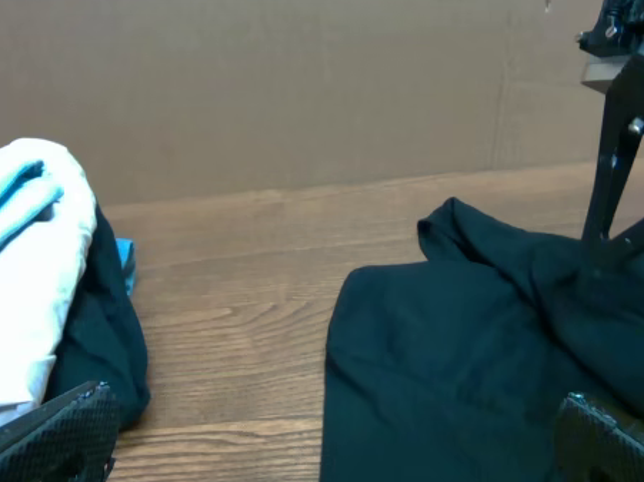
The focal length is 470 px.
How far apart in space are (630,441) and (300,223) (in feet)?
1.547

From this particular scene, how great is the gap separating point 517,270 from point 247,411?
248mm

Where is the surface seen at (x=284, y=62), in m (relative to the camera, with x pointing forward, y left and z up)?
(0.548, 0.043, 0.210)

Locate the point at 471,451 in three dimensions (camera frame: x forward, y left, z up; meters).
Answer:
(0.262, -0.087, -0.122)

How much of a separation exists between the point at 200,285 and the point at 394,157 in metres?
0.306

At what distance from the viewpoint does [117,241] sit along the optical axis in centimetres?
43.3

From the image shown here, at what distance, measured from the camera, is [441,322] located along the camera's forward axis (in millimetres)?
361

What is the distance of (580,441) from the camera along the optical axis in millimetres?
84

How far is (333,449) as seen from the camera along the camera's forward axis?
275 millimetres

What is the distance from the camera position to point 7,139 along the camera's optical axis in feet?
1.938

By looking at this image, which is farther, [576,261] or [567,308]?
[576,261]

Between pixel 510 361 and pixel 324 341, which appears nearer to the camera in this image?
pixel 510 361

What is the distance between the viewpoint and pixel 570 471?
8.8 centimetres

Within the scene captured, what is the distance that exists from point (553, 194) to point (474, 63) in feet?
0.602

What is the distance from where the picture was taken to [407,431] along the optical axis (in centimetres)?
27.9

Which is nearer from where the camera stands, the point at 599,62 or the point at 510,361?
the point at 599,62

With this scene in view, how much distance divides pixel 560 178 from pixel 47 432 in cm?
61.2

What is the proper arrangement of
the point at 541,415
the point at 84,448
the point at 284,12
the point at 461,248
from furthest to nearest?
the point at 284,12 > the point at 461,248 > the point at 541,415 > the point at 84,448

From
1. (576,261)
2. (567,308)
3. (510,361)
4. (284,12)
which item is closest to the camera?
(510,361)

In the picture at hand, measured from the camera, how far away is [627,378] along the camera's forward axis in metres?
0.293

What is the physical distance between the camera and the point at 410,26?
0.532 m

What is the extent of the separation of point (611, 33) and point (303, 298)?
0.946ft

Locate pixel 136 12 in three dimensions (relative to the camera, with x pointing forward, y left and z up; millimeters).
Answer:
(520, 205, 253)
